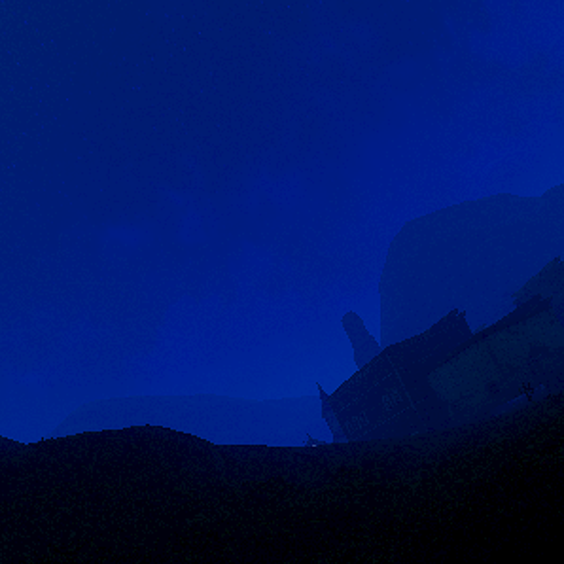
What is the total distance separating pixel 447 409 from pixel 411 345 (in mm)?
8254

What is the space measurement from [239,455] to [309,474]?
5.42 metres

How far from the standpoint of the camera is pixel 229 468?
1417 inches

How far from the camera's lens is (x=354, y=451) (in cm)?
4318

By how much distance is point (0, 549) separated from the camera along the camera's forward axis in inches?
817

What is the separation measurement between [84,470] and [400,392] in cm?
4038

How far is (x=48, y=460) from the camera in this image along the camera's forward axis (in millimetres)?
28769

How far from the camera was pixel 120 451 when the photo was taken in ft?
96.2

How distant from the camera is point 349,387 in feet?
228

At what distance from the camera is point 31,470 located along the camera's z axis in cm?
2794

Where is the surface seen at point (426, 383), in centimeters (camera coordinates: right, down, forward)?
(1519, 1062, 6172)

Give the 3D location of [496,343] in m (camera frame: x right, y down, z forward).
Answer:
(19.30, 5.42, 52.31)

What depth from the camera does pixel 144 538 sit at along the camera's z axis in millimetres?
19142

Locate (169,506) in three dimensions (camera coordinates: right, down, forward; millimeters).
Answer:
(-4401, 8828, 23656)

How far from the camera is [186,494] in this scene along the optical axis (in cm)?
2482
